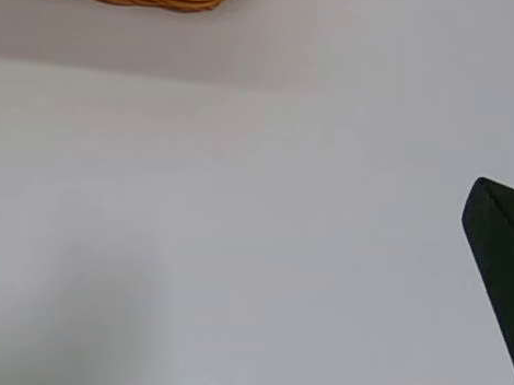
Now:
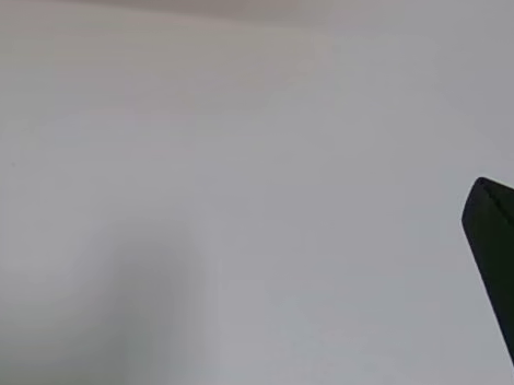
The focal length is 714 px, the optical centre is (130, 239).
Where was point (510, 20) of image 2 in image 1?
[455, 85]
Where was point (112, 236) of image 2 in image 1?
[82, 287]
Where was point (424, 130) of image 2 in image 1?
[376, 188]
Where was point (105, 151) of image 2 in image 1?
[77, 206]
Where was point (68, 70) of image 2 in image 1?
[43, 128]
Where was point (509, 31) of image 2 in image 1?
[454, 95]
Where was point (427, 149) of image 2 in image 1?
[378, 206]
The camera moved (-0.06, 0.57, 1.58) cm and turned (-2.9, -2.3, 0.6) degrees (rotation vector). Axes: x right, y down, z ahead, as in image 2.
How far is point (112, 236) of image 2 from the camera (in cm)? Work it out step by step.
Same point in image 1: (82, 287)
Lens distortion: small
With the camera's turn undone = (82, 287) rotated by (2.9, 2.3, -0.6) degrees = (111, 251)
Parallax in y = 251 - 236 = 15 px
Pixels from centre = 251 - 239 = 12 px
Depth = (focal length * move down - pixels from centre * move ahead) / parallax = (714 * 0.57 - 12 * 1.58) / 15 = (406.98 - 18.96) / 15 = 388.02 / 15 = 25.9 cm
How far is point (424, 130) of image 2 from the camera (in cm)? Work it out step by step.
Same point in image 1: (376, 188)
Lens distortion: small
With the camera's turn undone = (376, 188) rotated by (2.9, 2.3, -0.6) degrees = (409, 148)
Parallax in y = 148 - 130 = 18 px
Pixels from centre = 148 - 239 = -91 px
Depth = (focal length * move down - pixels from centre * move ahead) / parallax = (714 * 0.57 - (-91) * 1.58) / 18 = (406.98 - (-143.78)) / 18 = 550.76 / 18 = 30.6 cm
